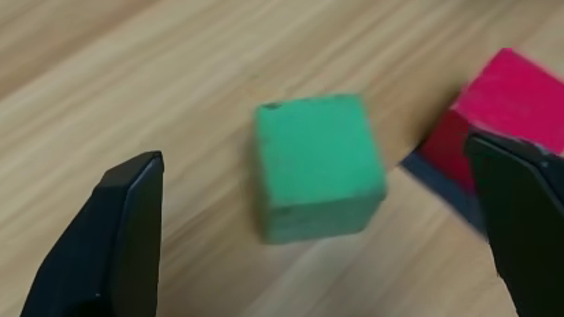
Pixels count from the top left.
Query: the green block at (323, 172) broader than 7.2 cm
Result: Nope
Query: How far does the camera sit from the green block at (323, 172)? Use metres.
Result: Close to 0.183 m.
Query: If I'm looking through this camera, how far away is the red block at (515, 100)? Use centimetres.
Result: The camera is 19.9 cm from the red block at (515, 100).
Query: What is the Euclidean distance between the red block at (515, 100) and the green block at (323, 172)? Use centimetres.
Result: Roughly 7.9 cm.
